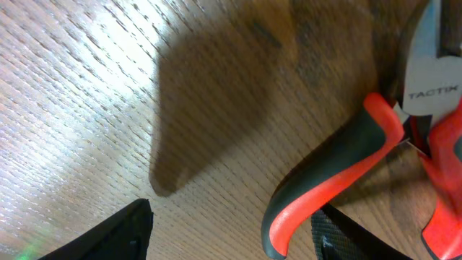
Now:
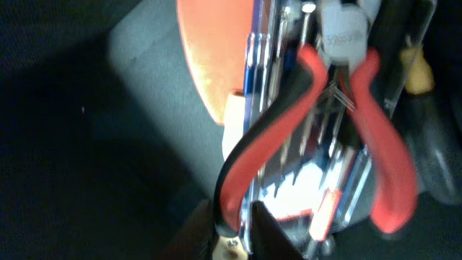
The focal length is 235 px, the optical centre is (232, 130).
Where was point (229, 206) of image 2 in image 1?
moved
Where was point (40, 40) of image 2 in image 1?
out of view
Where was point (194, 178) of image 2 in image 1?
out of view
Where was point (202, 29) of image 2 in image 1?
out of view
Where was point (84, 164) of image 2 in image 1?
out of view
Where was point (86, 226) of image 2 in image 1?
out of view
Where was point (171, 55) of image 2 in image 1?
out of view
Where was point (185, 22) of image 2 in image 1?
out of view
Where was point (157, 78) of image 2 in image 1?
out of view
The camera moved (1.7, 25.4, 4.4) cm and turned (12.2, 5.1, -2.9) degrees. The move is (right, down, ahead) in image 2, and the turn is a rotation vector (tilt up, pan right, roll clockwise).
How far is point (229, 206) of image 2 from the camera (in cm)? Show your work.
Match in image 1: it moved, so can't triangulate
Depth ≈ 9.0 cm
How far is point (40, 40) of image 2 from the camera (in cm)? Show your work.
Match in image 1: out of view, so can't triangulate
Depth ≈ 8.3 cm
